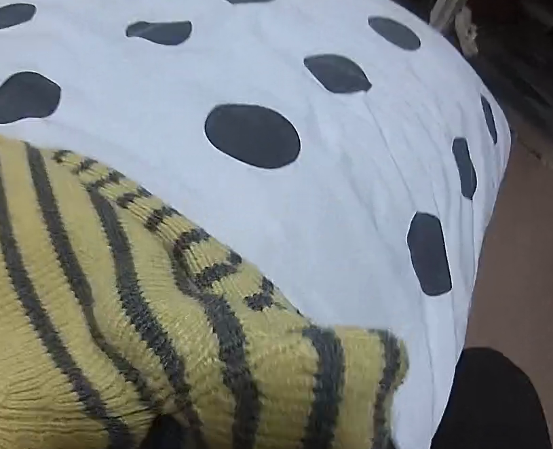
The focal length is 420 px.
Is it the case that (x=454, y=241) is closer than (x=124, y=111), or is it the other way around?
(x=124, y=111)

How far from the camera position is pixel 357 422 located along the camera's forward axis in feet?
0.297

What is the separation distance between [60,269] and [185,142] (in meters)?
0.141

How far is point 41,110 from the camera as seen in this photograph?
261mm

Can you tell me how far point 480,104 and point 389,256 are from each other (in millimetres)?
339

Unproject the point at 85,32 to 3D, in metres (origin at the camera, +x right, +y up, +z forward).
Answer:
(-0.172, 0.189, 0.336)

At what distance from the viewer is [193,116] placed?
279mm

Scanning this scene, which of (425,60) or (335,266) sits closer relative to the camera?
(335,266)

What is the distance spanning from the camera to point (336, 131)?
0.310 m

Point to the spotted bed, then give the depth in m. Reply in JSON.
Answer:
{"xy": [159, 66], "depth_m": 0.313}

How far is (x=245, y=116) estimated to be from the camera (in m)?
0.289

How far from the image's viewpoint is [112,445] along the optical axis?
109mm

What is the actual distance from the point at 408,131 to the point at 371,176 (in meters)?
0.089

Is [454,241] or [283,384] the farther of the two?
[454,241]

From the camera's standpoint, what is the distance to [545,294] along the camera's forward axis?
1.127 metres

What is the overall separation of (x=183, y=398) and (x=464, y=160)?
379mm

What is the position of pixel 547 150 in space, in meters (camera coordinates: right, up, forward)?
(1.276, 0.428, 1.692)

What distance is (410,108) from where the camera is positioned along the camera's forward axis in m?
0.381
